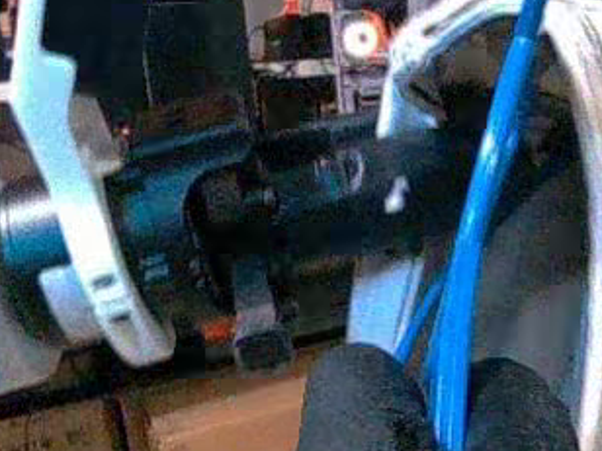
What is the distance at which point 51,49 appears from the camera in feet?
0.60

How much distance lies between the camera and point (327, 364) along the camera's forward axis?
3.72 inches

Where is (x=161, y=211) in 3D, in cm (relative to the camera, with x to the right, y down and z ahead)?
(-3.4, -0.3, 19.7)

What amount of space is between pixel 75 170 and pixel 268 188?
4.8cm

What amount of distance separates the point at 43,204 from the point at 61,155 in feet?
0.07

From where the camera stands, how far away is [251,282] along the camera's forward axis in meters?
0.20

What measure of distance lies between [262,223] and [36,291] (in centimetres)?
6.2

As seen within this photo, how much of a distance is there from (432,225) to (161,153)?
7.3 cm

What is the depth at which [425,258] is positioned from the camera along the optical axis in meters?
0.22

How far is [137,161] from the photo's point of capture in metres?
0.20

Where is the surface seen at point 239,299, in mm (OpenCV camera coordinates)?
(-15, 19, 203)

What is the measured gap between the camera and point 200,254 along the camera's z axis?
0.20m

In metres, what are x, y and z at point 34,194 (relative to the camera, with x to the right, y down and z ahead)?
(-0.069, -0.008, 0.212)

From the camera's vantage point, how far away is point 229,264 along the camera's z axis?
8.17 inches

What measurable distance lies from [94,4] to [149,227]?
0.170 feet

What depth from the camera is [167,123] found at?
0.21 meters

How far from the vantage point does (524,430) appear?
73mm

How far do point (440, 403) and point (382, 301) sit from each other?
150 millimetres
